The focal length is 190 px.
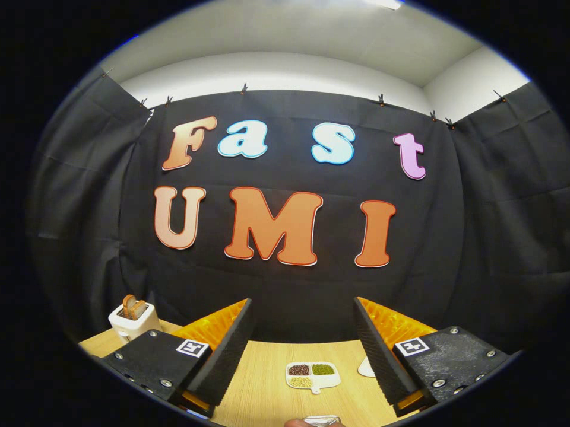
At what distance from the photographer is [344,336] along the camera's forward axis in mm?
649

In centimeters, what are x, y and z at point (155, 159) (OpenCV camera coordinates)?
(-68.6, -32.6, 81.5)

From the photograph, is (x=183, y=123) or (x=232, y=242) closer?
(x=232, y=242)

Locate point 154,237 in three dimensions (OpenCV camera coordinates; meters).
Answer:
(-0.640, 0.123, 0.782)

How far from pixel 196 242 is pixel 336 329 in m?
0.72

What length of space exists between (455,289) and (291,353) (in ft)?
2.81

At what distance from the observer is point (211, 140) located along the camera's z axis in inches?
31.73

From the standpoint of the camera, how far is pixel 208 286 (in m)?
0.73

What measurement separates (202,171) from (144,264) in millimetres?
632

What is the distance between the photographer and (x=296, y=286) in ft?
2.29

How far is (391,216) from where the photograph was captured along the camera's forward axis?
0.70 metres

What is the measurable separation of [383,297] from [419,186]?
585mm

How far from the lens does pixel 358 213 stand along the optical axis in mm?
712

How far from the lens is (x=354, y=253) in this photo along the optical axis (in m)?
0.69

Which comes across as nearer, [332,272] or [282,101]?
[332,272]

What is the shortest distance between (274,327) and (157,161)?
3.472 ft

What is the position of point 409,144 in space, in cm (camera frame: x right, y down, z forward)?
(59.3, -39.8, 74.7)

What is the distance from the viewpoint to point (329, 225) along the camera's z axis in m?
0.71

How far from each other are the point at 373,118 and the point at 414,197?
486 millimetres

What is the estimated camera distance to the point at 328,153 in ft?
2.47
